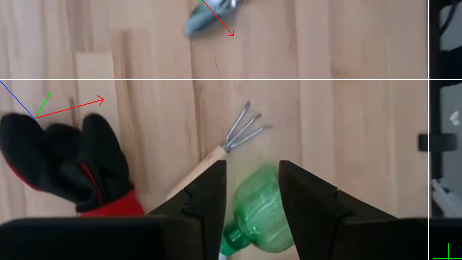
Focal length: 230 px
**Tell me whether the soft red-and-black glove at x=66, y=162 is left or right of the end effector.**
Left.

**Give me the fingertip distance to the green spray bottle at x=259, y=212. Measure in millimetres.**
143 mm.

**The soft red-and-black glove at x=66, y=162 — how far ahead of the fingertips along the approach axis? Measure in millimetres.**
110 mm.

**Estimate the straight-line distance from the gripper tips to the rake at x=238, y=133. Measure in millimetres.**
191 mm.

